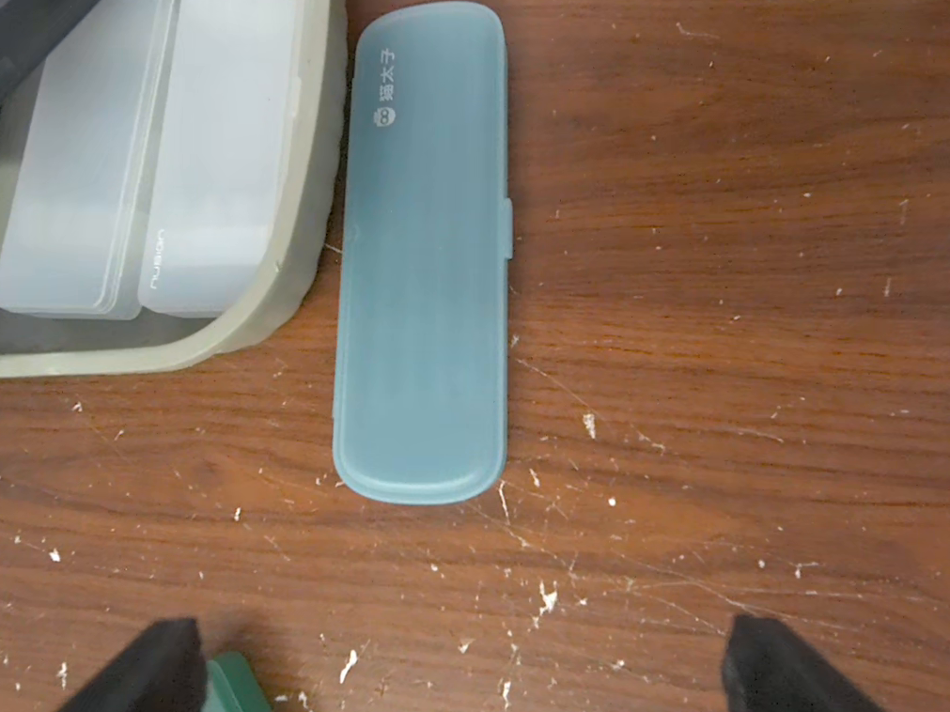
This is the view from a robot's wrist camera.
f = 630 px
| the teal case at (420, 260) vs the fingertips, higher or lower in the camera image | higher |
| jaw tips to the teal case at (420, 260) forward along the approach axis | 19.7 cm |
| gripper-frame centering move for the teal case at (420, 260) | 0.6 cm to the left; 2.4 cm down |
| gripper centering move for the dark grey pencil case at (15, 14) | 21.6 cm to the left; 6.5 cm up |
